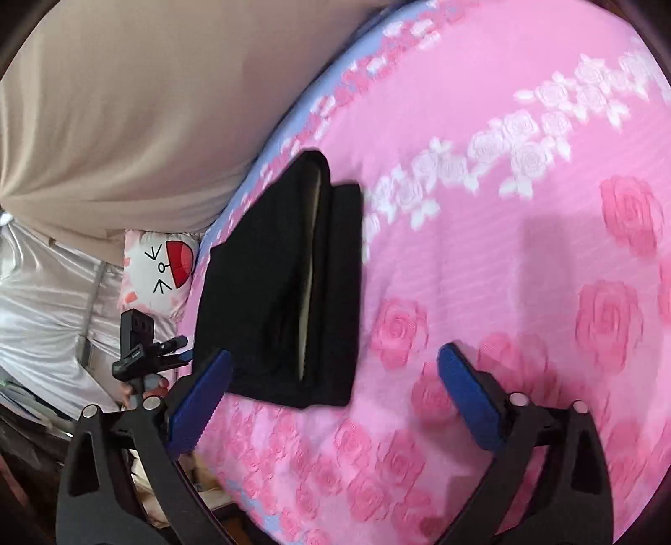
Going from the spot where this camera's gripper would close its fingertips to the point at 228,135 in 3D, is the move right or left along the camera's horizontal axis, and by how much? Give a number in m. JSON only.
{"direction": "left", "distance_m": 0.190}

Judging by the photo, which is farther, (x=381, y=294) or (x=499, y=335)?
(x=381, y=294)

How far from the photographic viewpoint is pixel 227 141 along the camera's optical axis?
407 mm

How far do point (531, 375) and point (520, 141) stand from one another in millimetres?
129

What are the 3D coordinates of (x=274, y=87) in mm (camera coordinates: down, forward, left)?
(-291, 325, 94)

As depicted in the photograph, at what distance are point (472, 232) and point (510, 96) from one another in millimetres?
115

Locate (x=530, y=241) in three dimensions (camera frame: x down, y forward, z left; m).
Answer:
(-0.015, 0.099, -0.094)

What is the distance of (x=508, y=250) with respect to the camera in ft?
0.354

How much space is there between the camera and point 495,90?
12.9cm

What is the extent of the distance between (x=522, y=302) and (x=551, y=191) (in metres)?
0.058

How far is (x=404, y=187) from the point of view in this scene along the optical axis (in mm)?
177

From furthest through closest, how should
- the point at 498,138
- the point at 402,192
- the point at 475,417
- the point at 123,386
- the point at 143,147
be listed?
1. the point at 143,147
2. the point at 123,386
3. the point at 402,192
4. the point at 498,138
5. the point at 475,417

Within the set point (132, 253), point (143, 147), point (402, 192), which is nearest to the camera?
point (402, 192)

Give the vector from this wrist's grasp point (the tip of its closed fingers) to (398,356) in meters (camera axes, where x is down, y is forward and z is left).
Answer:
(0.011, 0.013, -0.036)

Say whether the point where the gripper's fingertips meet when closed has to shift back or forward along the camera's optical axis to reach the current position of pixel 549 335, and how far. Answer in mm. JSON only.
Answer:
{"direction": "back", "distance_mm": 49}

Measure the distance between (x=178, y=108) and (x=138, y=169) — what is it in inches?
7.40

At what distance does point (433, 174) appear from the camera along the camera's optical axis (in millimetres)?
160

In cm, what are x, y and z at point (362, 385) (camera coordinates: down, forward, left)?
(7.1, 15.5, -1.8)

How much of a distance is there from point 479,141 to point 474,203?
5.0 centimetres

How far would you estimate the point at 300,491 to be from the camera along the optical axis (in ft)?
0.540

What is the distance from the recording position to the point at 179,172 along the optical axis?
0.449 m

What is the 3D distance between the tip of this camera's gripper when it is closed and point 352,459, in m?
0.087

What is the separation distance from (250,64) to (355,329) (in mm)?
377

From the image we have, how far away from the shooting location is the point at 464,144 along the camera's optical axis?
14.5 cm

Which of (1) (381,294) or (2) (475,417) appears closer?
(2) (475,417)

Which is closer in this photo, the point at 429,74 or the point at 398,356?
the point at 398,356

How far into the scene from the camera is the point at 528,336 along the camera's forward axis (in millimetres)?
88
